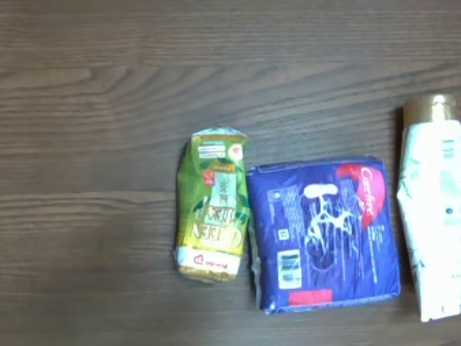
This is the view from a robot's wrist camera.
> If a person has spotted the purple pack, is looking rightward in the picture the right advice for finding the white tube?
yes
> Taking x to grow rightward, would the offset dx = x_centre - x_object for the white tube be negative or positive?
negative
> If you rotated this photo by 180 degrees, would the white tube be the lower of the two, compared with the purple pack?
yes
